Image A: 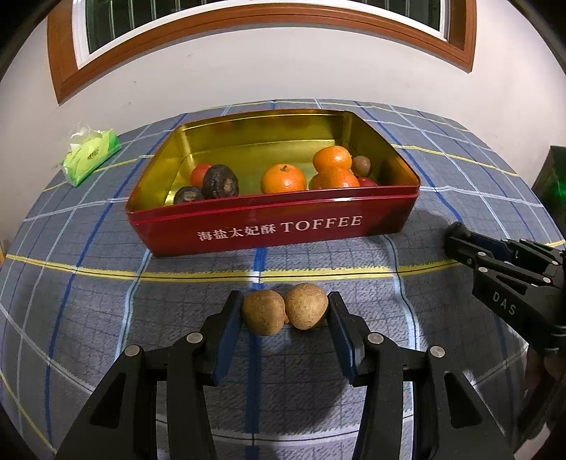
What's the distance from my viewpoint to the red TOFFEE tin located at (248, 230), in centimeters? Approximately 15.2 cm.
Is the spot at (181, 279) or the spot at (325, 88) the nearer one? The spot at (181, 279), I think.
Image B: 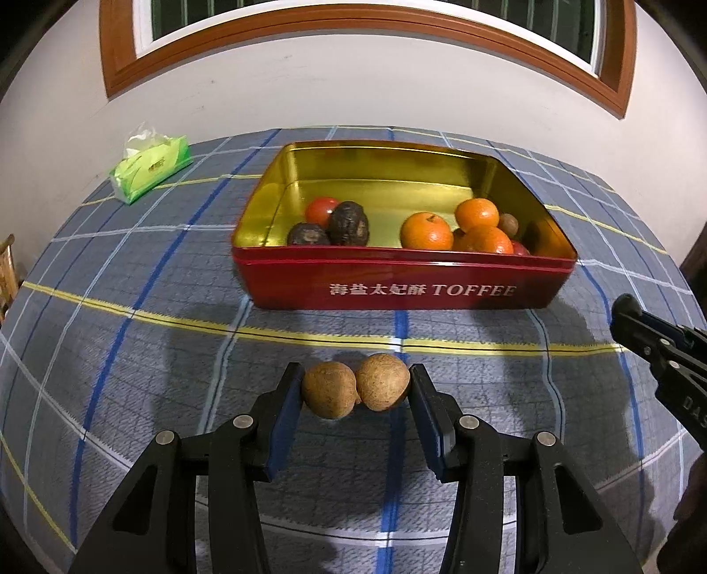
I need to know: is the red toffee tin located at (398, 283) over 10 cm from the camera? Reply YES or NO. YES
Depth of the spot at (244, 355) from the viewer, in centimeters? That's 15.1 cm.
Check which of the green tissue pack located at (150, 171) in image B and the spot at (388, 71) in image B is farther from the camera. The more distant is the spot at (388, 71) in image B.
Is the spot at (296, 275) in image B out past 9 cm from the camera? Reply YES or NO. YES
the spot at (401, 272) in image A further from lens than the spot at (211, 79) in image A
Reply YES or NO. NO
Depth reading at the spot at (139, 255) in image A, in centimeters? I'd say 16.5 cm.
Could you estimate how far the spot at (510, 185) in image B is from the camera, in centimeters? The depth is 22.9 cm.
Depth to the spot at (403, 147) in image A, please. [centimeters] It's 29.1 cm away.
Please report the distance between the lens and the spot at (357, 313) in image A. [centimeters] That's 13.2 cm.
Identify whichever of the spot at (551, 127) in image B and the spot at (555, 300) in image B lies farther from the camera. The spot at (551, 127) in image B is further.
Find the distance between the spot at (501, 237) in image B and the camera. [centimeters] About 16.7 cm from the camera.
